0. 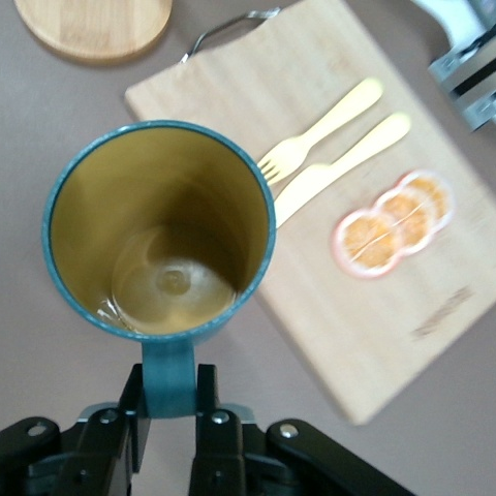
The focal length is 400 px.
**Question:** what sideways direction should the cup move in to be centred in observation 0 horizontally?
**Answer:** right

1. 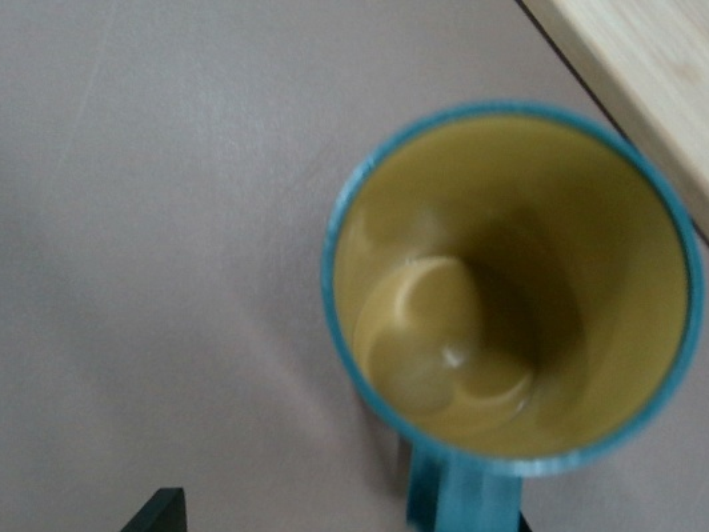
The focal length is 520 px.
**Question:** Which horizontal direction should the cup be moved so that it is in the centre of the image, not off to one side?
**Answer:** left

